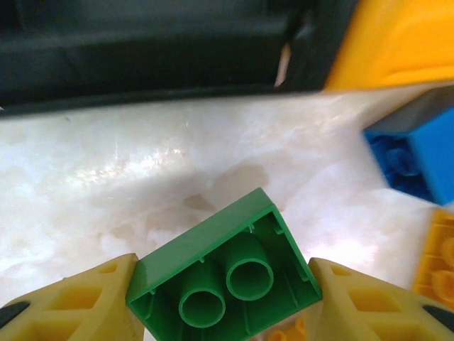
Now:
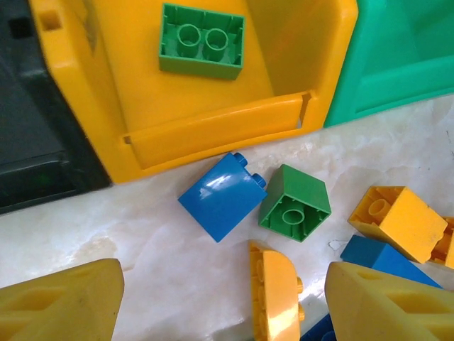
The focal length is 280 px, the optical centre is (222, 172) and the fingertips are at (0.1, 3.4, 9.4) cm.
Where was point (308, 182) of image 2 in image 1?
out of view
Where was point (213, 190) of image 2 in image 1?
out of view
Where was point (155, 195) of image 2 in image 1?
[334, 122]
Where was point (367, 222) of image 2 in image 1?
out of view
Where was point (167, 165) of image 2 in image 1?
[408, 78]
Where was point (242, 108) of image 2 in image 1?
out of view
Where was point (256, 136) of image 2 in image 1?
out of view
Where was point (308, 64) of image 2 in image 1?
out of view
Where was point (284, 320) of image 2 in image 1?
out of view
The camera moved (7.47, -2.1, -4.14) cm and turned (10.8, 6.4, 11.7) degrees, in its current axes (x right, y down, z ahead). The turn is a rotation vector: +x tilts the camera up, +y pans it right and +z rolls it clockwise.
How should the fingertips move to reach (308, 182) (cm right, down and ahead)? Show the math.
Match in image 1: out of view, so can't triangulate
Depth by eye ≈ 17.3 cm
Right of the camera = (x − centre x) × depth / focal length = (308 − 222) × 17.3 / 280 = 5.3 cm
Down from the camera = (y − centre y) × depth / focal length = (182 − 172) × 17.3 / 280 = 0.6 cm
From the fingertips = (right, down, depth) − fingertips = (5.3, 0.6, 17.3) − (0.1, 3.4, 9.4) = (5.2, -2.8, 7.9) cm
Between the fingers? no
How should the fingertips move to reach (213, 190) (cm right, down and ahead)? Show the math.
Match in image 1: out of view, so can't triangulate
Depth by eye ≈ 14.9 cm
Right of the camera = (x − centre x) × depth / focal length = (213 − 222) × 14.9 / 280 = -0.5 cm
Down from the camera = (y − centre y) × depth / focal length = (190 − 172) × 14.9 / 280 = 1.0 cm
From the fingertips = (right, down, depth) − fingertips = (-0.5, 1.0, 14.9) − (0.1, 3.4, 9.4) = (-0.6, -2.4, 5.5) cm
Between the fingers? no
